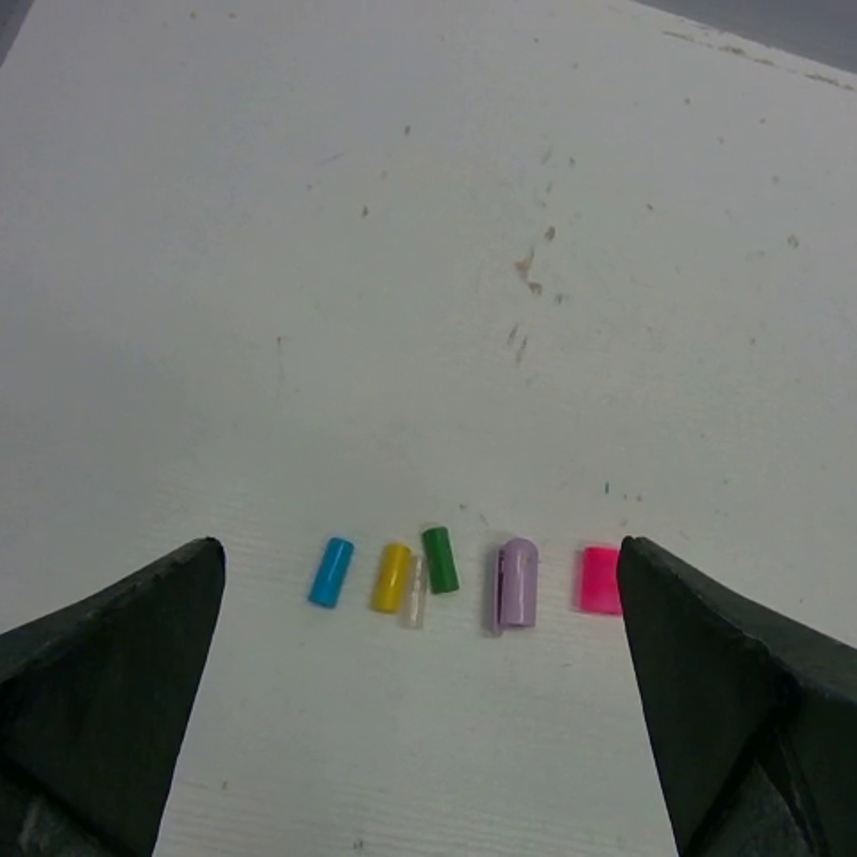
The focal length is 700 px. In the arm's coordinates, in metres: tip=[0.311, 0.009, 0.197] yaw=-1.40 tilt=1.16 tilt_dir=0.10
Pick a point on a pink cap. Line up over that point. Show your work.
Pink cap: pixel (597, 570)
Where the gripper would land: (374, 609)
Offset right in the picture ≈ 0.106 m
Offset up in the picture ≈ 0.019 m
Picture right, in the arm's axes = (cos(yaw), sin(yaw)) = (cos(-1.40), sin(-1.40)) = (0.170, -0.985)
Picture up, in the arm's axes = (-sin(yaw), cos(yaw)) = (0.985, 0.170)
Move = offset right × picture right + offset up × picture up = 0.106 × (0.170, -0.985) + 0.019 × (0.985, 0.170) = (0.037, -0.101) m
Goal = tip + move = (0.311, 0.009) + (0.037, -0.101) = (0.348, -0.092) m
Distance to move = √(0.037² + (-0.101)²) = 0.108 m
Lined up before moving (within 0.02 m)? 0.108 ≥ 0.02, so no
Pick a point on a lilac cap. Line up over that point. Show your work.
Lilac cap: pixel (515, 606)
Where the gripper would land: (374, 609)
Offset right in the picture ≈ 0.063 m
Offset up in the picture ≈ 0.001 m
Picture right, in the arm's axes = (cos(yaw), sin(yaw)) = (cos(-1.40), sin(-1.40)) = (0.170, -0.985)
Picture up, in the arm's axes = (-sin(yaw), cos(yaw)) = (0.985, 0.170)
Move = offset right × picture right + offset up × picture up = 0.063 × (0.170, -0.985) + 0.001 × (0.985, 0.170) = (0.012, -0.062) m
Goal = tip + move = (0.311, 0.009) + (0.012, -0.062) = (0.323, -0.053) m
Distance to move = √(0.012² + (-0.062)²) = 0.063 m
Lined up before moving (within 0.02 m)? 0.063 ≥ 0.02, so no
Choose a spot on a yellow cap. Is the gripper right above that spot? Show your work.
Yellow cap: pixel (395, 557)
Where the gripper would land: (374, 609)
Offset right in the picture ≈ 0.009 m
Offset up in the picture ≈ 0.024 m
Picture right, in the arm's axes = (cos(yaw), sin(yaw)) = (cos(-1.40), sin(-1.40)) = (0.170, -0.985)
Picture up, in the arm's axes = (-sin(yaw), cos(yaw)) = (0.985, 0.170)
Move = offset right × picture right + offset up × picture up = 0.009 × (0.170, -0.985) + 0.024 × (0.985, 0.170) = (0.025, -0.005) m
Goal = tip + move = (0.311, 0.009) + (0.025, -0.005) = (0.336, 0.004) m
Distance to move = √(0.025² + (-0.005)²) = 0.025 m
Lined up (within 0.02 m)? 0.025 ≥ 0.02, so no
